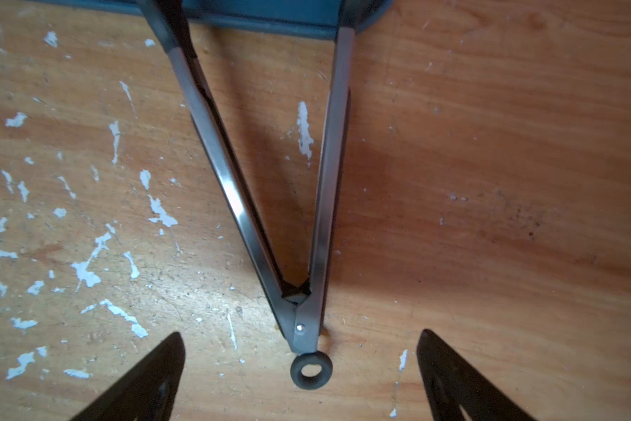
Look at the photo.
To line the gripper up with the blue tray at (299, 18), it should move 0.3 centimetres to the left and 11.4 centimetres up.
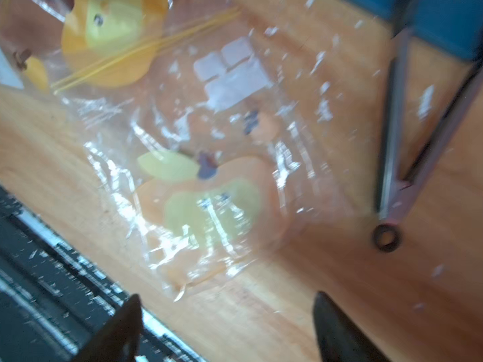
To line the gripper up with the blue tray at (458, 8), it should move 20.9 centimetres to the right and 12.6 centimetres up.
